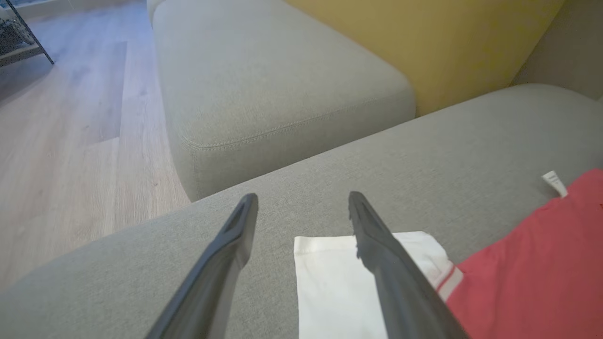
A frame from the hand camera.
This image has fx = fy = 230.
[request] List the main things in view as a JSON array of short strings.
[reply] ["sofa", "cushion", "cloth item", "gripper fingers", "floor"]
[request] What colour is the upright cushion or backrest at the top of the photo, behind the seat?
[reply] Mustard yellow
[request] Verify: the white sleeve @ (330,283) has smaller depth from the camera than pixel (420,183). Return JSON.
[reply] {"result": true}
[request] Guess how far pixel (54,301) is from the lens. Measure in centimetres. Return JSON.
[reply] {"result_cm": 20.8}
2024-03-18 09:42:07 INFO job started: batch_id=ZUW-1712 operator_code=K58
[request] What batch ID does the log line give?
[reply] The batch ID in the log line is ZUW-1712.
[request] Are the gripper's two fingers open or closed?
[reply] Open
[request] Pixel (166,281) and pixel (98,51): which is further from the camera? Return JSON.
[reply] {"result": "pixel (98,51)"}
